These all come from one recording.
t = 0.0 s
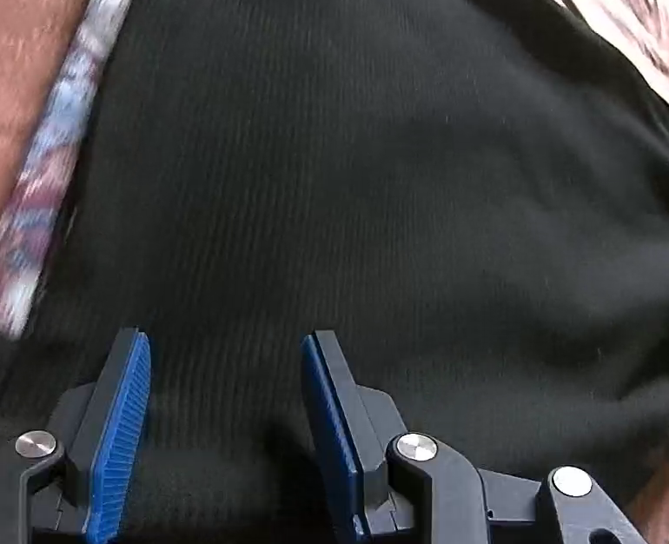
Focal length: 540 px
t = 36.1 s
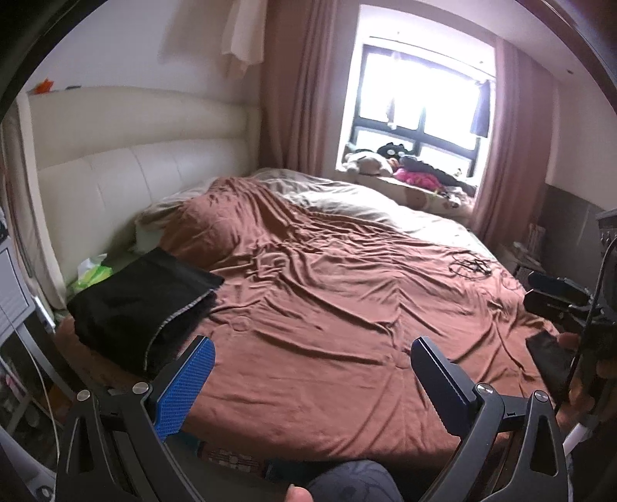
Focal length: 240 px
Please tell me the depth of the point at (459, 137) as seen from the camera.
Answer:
59.7 inches
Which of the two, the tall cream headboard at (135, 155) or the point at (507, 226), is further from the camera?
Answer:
The point at (507, 226)
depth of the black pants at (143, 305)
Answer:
14.0 inches
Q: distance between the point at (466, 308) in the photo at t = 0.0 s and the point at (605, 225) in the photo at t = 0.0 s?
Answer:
4.9 inches
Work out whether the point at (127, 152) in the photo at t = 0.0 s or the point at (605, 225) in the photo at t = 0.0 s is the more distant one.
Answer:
The point at (605, 225) in the photo at t = 0.0 s
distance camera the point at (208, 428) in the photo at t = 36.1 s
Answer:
11.5 inches
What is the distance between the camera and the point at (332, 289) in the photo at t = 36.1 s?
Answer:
26.6 inches
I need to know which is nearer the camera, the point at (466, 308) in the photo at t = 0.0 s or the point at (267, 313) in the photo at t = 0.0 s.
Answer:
The point at (267, 313) in the photo at t = 0.0 s
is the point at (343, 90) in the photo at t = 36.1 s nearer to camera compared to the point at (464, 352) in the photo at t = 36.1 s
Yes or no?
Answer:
No
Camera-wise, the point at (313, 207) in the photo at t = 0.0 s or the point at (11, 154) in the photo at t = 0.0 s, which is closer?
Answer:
The point at (11, 154) in the photo at t = 0.0 s
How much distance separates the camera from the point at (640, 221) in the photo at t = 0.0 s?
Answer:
10.6 inches
